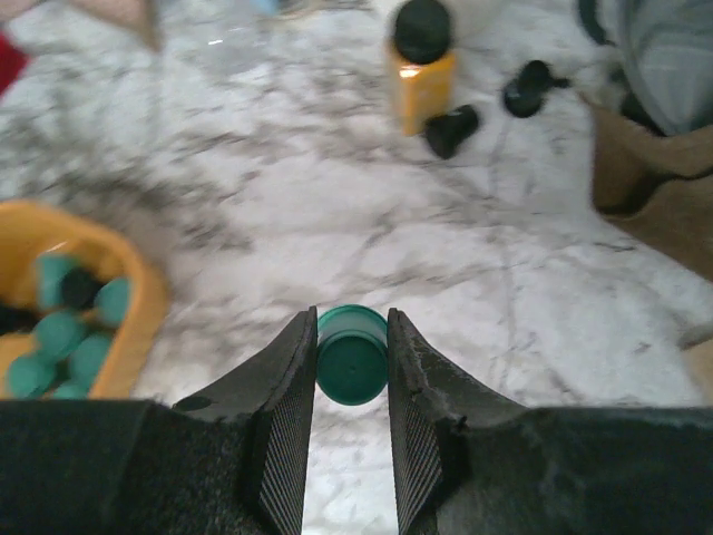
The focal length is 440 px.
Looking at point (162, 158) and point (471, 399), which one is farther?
point (162, 158)

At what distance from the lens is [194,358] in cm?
36.1

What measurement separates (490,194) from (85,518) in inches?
14.41

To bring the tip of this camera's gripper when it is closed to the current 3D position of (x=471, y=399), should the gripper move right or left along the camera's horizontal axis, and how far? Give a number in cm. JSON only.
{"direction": "right", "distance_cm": 2.5}

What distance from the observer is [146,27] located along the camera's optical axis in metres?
0.419

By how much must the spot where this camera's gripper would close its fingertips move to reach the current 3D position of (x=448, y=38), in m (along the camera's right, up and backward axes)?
(0.063, 0.166, -0.129)

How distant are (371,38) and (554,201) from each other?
0.726 ft

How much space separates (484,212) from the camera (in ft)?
1.183

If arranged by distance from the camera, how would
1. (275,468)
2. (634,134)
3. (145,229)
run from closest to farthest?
1. (275,468)
2. (634,134)
3. (145,229)

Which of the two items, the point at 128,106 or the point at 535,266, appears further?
the point at 128,106

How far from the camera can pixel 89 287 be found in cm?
33.4

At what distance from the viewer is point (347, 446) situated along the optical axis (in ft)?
1.103

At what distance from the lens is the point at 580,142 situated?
36.3 cm

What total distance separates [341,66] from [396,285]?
210mm

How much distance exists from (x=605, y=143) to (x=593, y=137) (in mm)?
13

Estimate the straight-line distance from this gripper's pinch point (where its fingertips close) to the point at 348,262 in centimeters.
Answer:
21.6

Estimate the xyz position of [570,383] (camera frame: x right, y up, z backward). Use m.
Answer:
(0.160, -0.086, -0.328)

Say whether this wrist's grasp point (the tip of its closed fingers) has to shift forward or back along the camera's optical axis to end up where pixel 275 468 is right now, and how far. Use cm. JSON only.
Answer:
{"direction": "back", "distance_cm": 7.9}

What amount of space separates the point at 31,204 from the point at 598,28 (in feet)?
1.415

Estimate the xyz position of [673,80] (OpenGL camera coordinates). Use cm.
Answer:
(21.3, 12.8, -29.3)

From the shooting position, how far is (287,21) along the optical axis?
415mm

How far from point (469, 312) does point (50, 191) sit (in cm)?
39.5

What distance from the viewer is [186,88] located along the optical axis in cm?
41.2

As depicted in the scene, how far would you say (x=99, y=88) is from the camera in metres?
0.422

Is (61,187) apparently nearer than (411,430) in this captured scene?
No

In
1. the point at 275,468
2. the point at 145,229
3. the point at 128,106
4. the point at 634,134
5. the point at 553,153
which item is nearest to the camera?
the point at 275,468

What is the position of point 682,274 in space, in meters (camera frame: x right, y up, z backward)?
(0.250, -0.004, -0.335)
